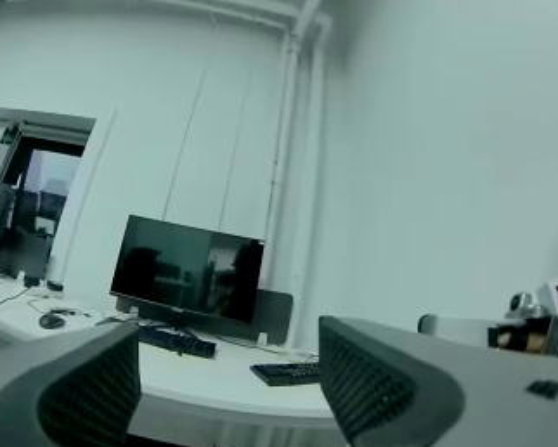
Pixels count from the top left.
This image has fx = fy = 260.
distance from camera to the black monitor seen at (186, 276):
1.037 m
distance from camera to the white desk seen at (200, 382):
0.633 m
distance from camera to the computer mouse seen at (51, 319):
0.639 m
distance from camera to point (96, 111):
1.246 m
distance from camera to point (162, 371):
0.625 m
distance from camera to point (286, 291):
1.303 m
